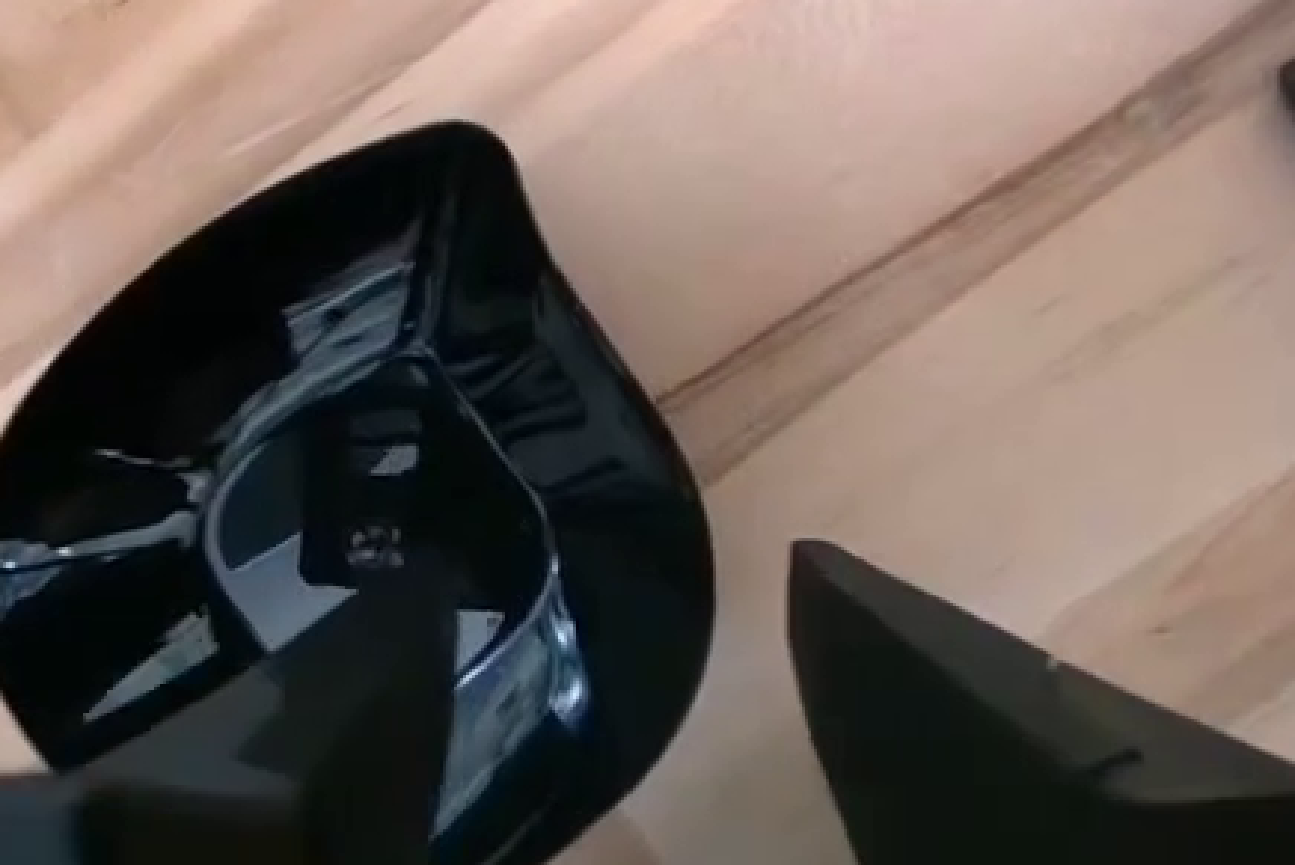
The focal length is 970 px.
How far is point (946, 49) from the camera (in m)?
0.123
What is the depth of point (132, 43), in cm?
13.1
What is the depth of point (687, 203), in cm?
12.8
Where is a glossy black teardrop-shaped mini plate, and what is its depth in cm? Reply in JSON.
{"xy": [340, 405], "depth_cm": 12.3}
